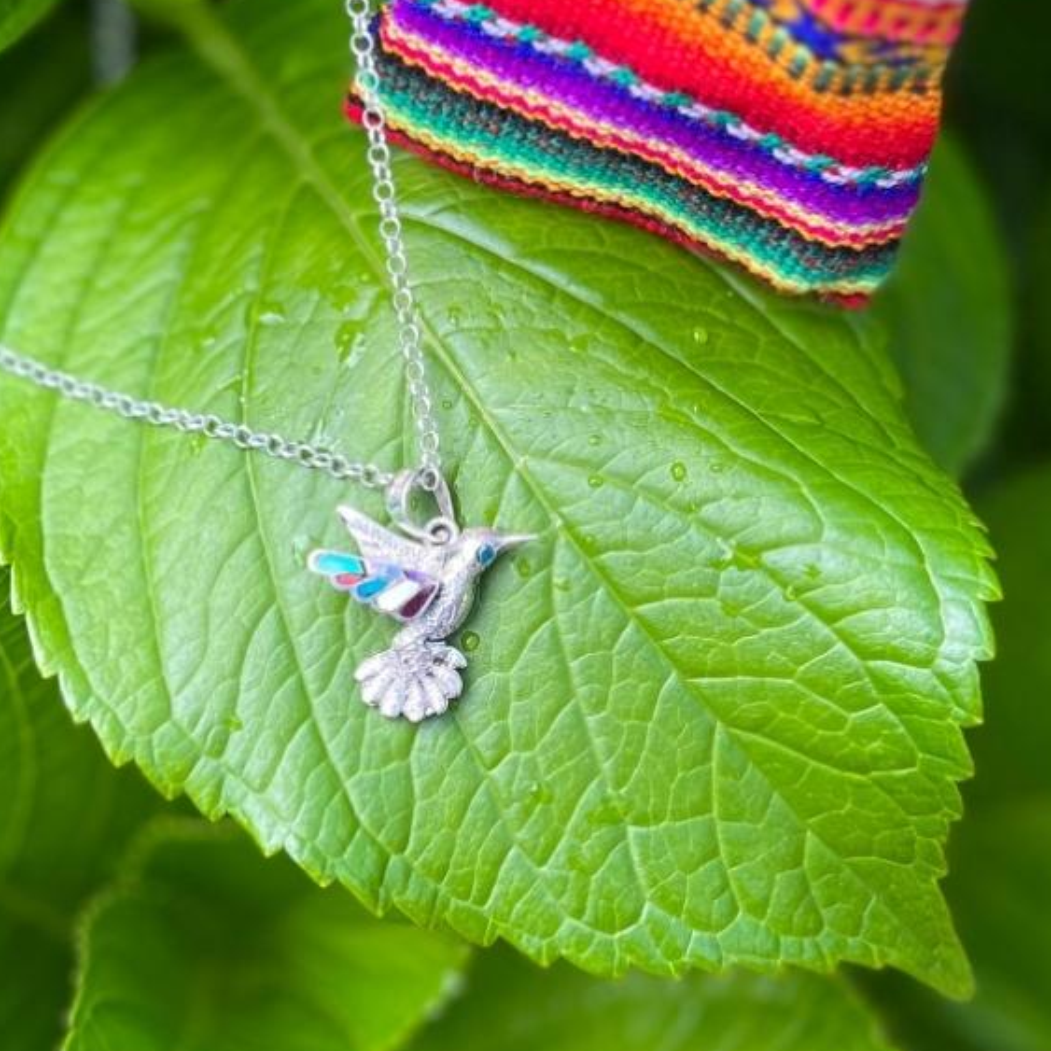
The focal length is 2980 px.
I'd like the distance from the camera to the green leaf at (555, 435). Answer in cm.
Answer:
It's 25.8 centimeters away.
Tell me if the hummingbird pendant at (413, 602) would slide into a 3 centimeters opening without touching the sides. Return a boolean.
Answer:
True
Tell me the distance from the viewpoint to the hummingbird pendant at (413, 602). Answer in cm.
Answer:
Maybe 25.3 centimeters.
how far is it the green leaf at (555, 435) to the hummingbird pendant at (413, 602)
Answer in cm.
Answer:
Around 1.9 centimeters.
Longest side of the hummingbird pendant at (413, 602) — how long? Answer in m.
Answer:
About 0.021 meters.
